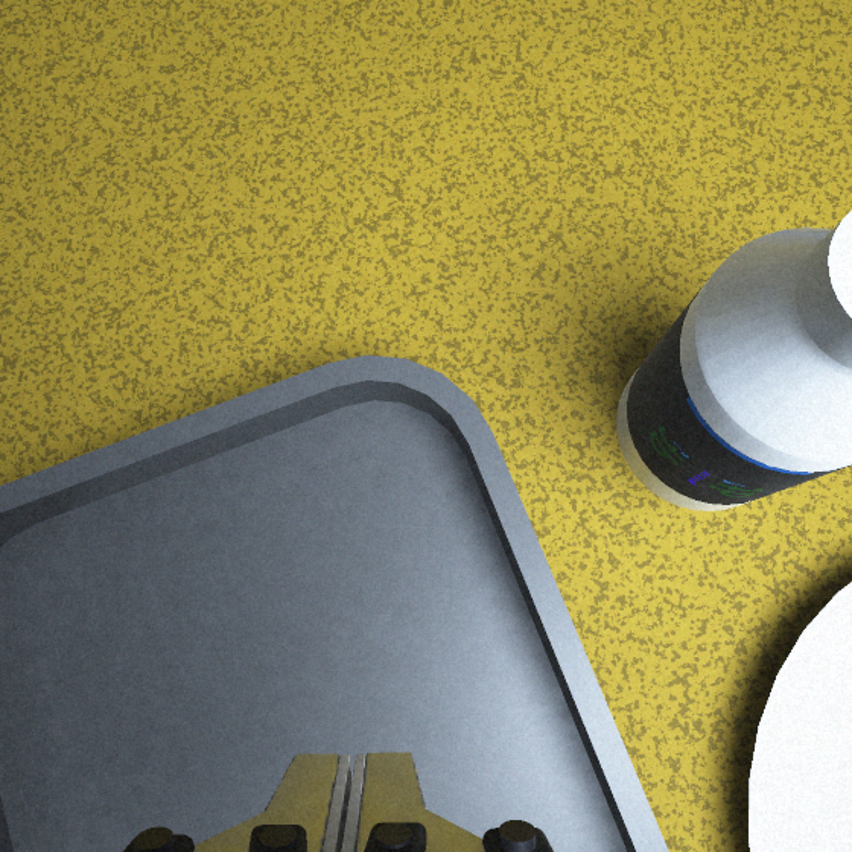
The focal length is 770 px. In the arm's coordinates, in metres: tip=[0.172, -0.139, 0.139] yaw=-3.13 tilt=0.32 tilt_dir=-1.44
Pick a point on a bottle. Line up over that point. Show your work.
Bottle: at (749, 378)
Where the gripper would land: (396, 707)
Offset right in the picture ≈ 0.078 m
Offset up in the picture ≈ 0.072 m
Picture right, in the arm's axes = (cos(yaw), sin(yaw)) = (cos(-3.13), sin(-3.13)) = (-1.000, -0.012)
Picture up, in the arm's axes = (-sin(yaw), cos(yaw)) = (0.012, -1.000)
Move = offset right × picture right + offset up × picture up = 0.078 × (-1.000, -0.012) + 0.072 × (0.012, -1.000) = (-0.077, -0.073) m
New position = tip + move = (0.172, -0.139) + (-0.077, -0.073) = (0.095, -0.212) m
Length of the move = √((-0.077)² + (-0.073)²) = 0.106 m
Lined up to begin with (within 0.02 m)? 0.106 ≥ 0.02, so no
